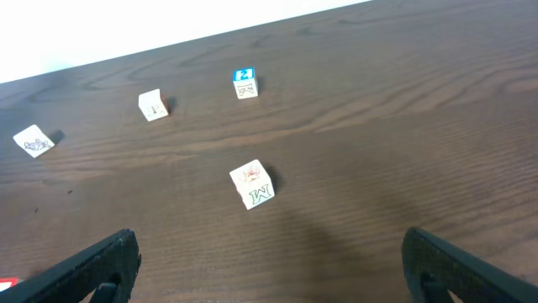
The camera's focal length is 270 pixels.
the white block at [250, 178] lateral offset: Left 1.6 centimetres
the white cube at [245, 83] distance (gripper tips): 30.6 centimetres
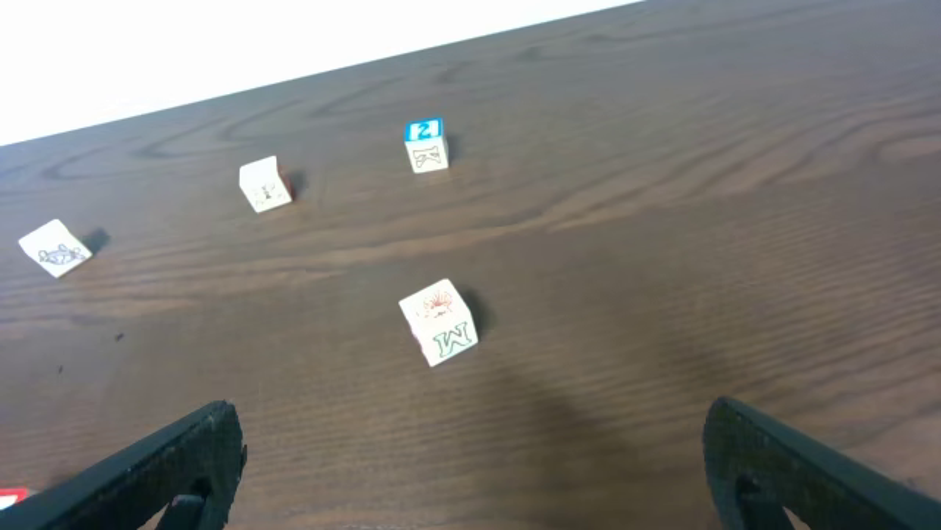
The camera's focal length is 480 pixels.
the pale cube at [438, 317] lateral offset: Left 1.5 centimetres
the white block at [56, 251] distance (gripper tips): 42.5 centimetres
